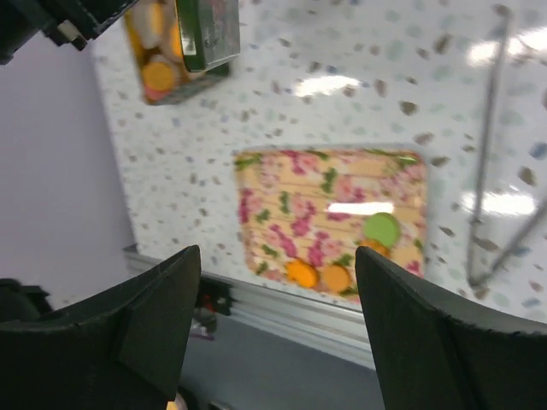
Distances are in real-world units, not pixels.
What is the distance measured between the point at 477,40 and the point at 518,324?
34.9 centimetres

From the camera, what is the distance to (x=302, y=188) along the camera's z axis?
488 mm

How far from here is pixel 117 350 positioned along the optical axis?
7.3cm

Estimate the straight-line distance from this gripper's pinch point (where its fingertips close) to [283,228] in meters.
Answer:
0.382

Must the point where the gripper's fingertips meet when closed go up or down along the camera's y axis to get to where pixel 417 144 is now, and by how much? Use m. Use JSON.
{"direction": "up", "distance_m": 0.092}

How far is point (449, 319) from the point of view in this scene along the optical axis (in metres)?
0.069

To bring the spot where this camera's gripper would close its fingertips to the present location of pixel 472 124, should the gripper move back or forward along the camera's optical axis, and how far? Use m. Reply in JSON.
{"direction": "forward", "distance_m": 0.194}

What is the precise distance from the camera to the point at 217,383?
773 millimetres

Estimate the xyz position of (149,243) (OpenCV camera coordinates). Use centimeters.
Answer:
(-31.6, 7.9, 80.9)

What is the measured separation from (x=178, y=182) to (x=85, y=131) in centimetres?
31.1

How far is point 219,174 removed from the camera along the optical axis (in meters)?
0.595

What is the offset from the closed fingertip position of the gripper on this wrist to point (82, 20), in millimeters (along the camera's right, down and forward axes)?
(-122, -136, 57)

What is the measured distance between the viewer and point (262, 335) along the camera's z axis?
63.2 cm

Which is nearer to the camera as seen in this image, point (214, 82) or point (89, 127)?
point (214, 82)

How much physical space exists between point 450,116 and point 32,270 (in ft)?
2.717

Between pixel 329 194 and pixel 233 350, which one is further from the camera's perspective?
pixel 233 350

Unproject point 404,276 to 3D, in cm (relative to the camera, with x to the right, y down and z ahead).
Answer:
(3.8, 2.0, 10.4)

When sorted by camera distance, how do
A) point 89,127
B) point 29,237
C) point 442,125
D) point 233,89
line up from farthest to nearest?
point 89,127
point 29,237
point 233,89
point 442,125

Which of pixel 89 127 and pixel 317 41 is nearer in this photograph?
pixel 317 41

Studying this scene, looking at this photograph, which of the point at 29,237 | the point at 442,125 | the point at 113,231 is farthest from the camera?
the point at 113,231

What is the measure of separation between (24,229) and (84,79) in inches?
14.36

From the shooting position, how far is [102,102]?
0.811 metres

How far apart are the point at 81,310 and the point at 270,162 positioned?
0.449 meters

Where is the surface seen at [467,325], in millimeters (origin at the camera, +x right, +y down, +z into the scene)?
(35, 22, 63)

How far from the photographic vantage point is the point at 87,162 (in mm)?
800

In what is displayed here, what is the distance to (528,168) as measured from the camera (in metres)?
0.324

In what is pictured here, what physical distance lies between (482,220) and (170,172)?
553 millimetres
